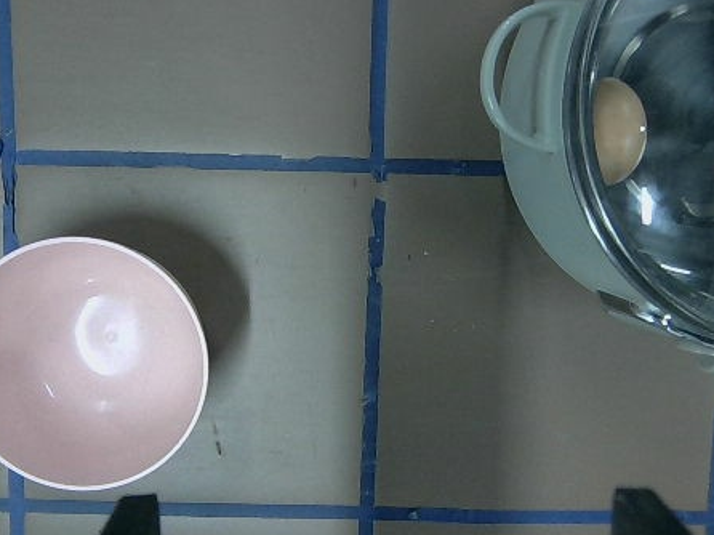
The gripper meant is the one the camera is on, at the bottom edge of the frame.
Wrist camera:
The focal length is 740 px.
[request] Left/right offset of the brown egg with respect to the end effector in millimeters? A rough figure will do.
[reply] Right 145 millimetres
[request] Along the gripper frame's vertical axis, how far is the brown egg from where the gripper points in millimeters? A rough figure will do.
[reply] Up 100 millimetres
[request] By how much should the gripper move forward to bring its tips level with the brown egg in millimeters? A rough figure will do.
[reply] 254 millimetres
